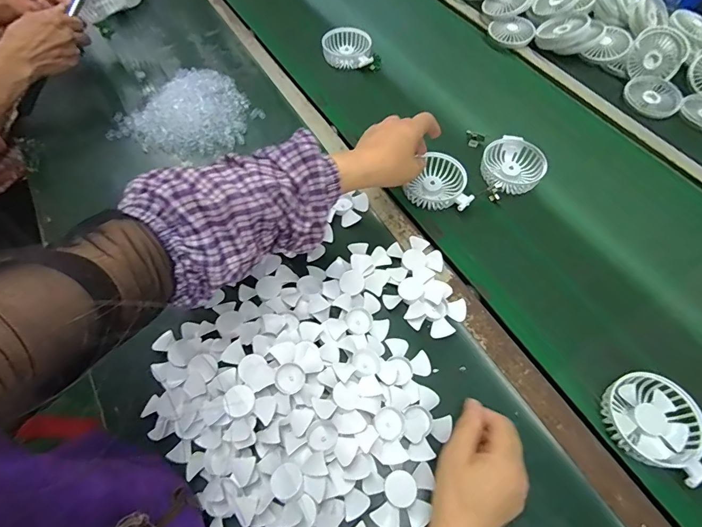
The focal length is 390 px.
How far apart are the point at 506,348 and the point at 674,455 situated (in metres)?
0.185

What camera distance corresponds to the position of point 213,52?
776 mm

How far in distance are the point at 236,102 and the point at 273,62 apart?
0.145 m

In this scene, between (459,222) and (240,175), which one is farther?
(459,222)

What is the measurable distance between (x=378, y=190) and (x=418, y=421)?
12.89 inches

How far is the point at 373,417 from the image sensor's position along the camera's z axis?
40.1cm

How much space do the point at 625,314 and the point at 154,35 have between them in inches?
38.64

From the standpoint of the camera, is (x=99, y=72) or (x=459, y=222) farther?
(x=99, y=72)

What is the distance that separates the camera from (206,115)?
0.652 metres

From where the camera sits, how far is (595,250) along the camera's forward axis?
543 mm

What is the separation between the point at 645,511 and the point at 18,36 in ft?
3.308

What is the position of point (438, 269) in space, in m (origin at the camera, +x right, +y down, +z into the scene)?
(0.114, 0.008, 0.508)

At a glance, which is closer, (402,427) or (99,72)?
(402,427)

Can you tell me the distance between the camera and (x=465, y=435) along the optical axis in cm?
37.0

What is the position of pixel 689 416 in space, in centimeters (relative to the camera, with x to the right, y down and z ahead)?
(36.0, 16.3, 41.6)

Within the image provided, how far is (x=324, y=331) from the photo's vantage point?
0.451 metres

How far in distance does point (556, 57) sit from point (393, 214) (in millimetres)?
516

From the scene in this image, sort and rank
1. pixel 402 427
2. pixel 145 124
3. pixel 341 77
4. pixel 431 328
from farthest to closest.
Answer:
pixel 341 77 → pixel 145 124 → pixel 431 328 → pixel 402 427

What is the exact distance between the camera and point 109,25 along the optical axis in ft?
2.688

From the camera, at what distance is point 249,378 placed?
1.365 ft

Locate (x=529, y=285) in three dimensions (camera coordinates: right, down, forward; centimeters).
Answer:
(26.4, 3.2, 57.7)

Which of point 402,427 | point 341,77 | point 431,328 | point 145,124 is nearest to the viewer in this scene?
point 402,427

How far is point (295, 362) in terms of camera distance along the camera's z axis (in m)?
0.422
